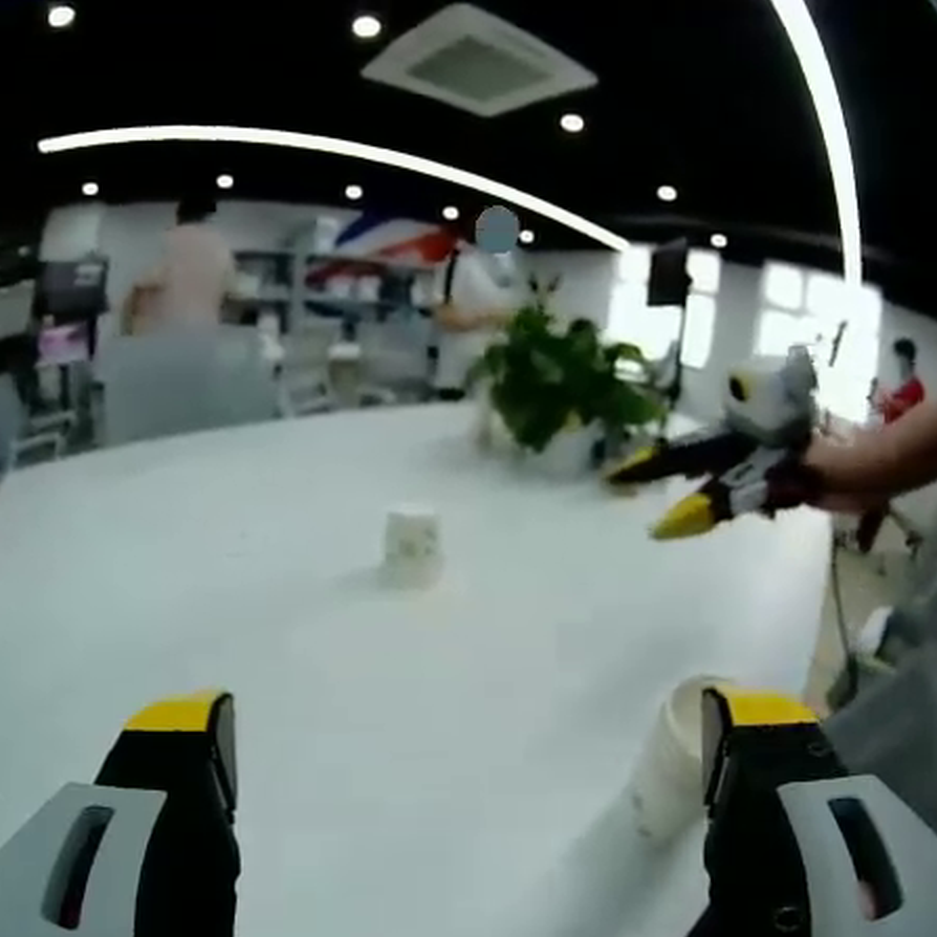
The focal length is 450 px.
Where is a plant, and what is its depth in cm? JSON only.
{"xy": [554, 380], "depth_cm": 72.0}
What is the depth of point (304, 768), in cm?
25.2
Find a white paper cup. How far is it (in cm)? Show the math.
Position in the image: (409, 527)
Opposite edges: (384, 546), (439, 546)
Apparent span = 439 - 384 = 55 px
Real span ≈ 5.6 cm
Depth = focal length · real span / apparent span = 450 · 5.6 / 55 = 45.8 cm
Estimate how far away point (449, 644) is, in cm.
39.3
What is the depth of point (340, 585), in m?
0.460
